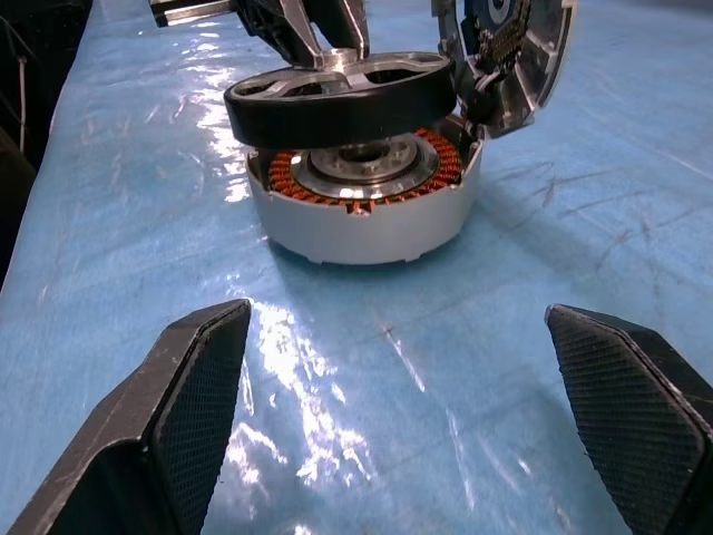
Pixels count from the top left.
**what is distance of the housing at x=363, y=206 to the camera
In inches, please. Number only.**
6

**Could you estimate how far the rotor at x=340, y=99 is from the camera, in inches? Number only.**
5

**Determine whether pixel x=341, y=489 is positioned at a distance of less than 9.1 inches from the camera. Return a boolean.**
true

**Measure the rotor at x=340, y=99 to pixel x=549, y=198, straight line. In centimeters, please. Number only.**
12

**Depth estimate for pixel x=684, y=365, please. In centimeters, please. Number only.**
7

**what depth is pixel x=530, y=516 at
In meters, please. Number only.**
0.10

